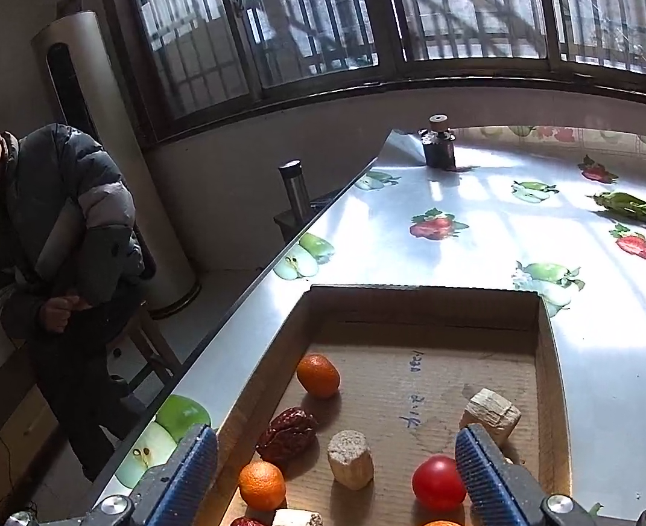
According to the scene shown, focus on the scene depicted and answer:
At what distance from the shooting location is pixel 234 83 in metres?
1.656

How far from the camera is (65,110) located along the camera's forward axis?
1.329 m

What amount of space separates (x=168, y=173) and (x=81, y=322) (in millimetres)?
1258

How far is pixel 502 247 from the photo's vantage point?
1.256ft

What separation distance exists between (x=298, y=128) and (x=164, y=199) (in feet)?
3.099

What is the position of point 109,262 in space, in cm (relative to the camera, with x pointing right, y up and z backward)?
(-53.4, 2.2, -82.4)

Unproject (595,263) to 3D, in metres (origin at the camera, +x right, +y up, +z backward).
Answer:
(0.292, 0.013, -0.323)

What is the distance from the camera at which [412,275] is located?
0.377 m

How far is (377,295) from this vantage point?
307 millimetres

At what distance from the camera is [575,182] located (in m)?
0.507

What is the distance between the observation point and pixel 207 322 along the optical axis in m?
1.739

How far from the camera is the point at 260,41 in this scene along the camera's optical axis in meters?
1.464

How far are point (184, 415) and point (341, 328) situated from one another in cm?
15.5

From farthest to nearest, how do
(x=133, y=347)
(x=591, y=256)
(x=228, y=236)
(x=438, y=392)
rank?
(x=228, y=236), (x=133, y=347), (x=591, y=256), (x=438, y=392)

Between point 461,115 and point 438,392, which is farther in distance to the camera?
point 461,115

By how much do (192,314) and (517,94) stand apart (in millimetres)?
1754

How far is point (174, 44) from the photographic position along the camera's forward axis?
1610 millimetres

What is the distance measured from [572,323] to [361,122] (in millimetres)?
1238

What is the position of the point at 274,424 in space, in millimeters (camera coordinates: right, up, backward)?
(-33, -104, -222)

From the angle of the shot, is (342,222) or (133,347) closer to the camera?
(342,222)

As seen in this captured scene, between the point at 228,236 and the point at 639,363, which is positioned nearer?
the point at 639,363

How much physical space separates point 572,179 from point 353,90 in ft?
3.210

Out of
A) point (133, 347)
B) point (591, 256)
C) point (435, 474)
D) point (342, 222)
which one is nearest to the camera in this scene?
point (435, 474)
